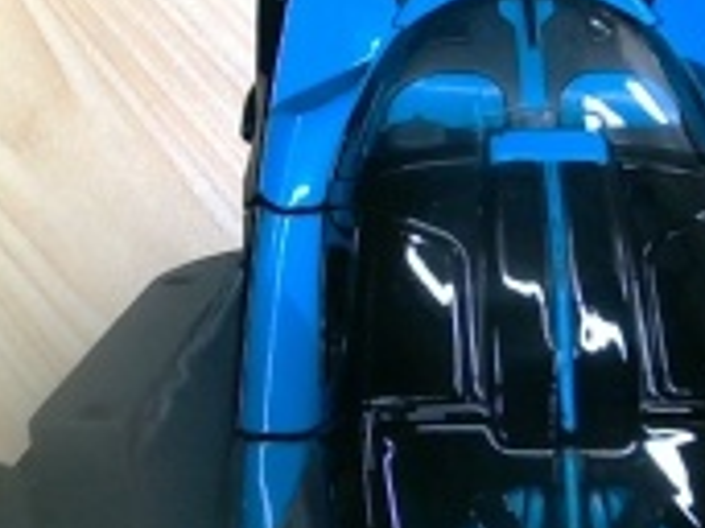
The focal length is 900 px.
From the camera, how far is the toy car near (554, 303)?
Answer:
75 millimetres
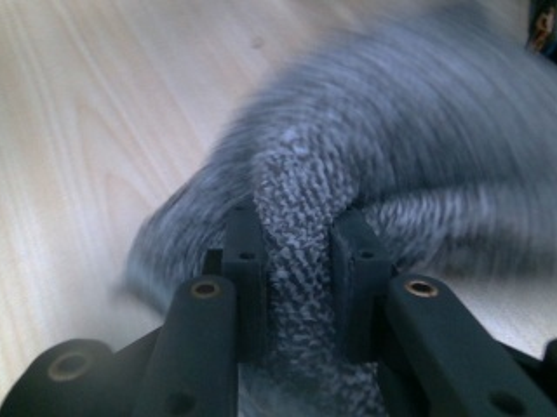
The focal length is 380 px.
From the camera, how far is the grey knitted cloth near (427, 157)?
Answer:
97 millimetres
